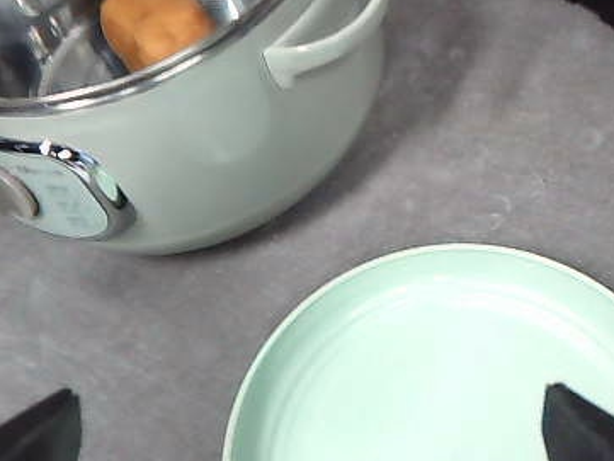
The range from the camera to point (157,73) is 33 centimetres.
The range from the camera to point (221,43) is 33 centimetres.
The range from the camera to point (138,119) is 34 centimetres.
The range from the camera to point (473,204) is 42 centimetres.
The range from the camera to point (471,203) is 42 centimetres.
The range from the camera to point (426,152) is 44 centimetres.
